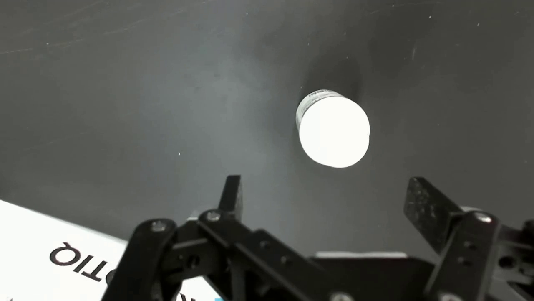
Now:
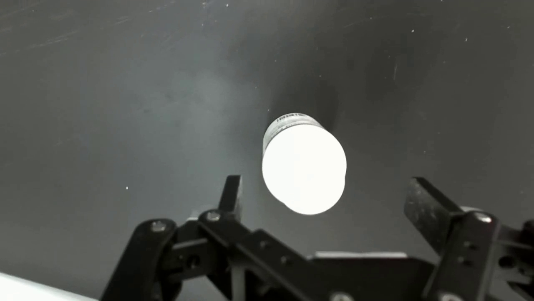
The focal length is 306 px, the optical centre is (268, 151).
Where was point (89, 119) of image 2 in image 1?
[150, 96]
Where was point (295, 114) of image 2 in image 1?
[325, 90]
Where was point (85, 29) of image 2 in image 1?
[148, 19]
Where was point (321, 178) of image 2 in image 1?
[348, 140]
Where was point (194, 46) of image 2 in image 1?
[238, 32]
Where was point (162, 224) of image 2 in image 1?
on the gripper
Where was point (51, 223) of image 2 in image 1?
[116, 184]
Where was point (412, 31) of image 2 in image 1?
[429, 17]
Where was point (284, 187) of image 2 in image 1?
[317, 147]
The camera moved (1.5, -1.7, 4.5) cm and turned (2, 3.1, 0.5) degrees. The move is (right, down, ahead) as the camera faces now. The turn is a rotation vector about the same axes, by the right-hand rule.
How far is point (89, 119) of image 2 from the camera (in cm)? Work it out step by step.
Same point in image 1: (150, 96)
Lens distortion: small
With the camera's turn undone = (150, 96) rotated by (-2, -3.1, -0.5) degrees = (131, 107)
Parallax in x = 131 − 89 = 42 px
Pixels from centre = 131 − 268 = -137 px
Depth = (focal length × move right − pixels from centre × move ahead) / parallax = (306 × 1.5 − (-137) × 4.5) / 42 = (459 − (-616.5)) / 42 = 1075.5 / 42 = 25.6 cm
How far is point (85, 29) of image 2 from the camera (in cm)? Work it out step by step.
Same point in image 1: (148, 19)
Lens distortion: small
With the camera's turn undone = (148, 19) rotated by (-2, -3.1, -0.5) degrees = (129, 30)
Parallax in x = 129 − 85 = 44 px
Pixels from centre = 129 − 268 = -139 px
Depth = (focal length × move right − pixels from centre × move ahead) / parallax = (306 × 1.5 − (-139) × 4.5) / 44 = (459 − (-625.5)) / 44 = 1084.5 / 44 = 24.6 cm
